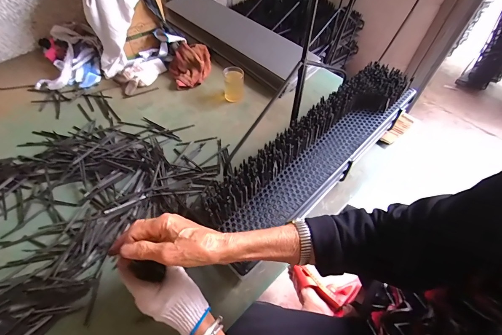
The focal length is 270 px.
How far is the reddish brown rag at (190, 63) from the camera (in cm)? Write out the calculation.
Edges: (185, 42), (185, 88)
Real size: about 14.0 cm
Size in pixels = 88 - 42 = 46 px
Depth = focal length * real size / size in pixels = 270 * 14.0 / 46 = 82.2 cm
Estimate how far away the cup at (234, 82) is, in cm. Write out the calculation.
Edges: (233, 66), (233, 102)
Real size: about 10.2 cm
Size in pixels = 102 - 66 = 36 px
Depth = focal length * real size / size in pixels = 270 * 10.2 / 36 = 76.5 cm
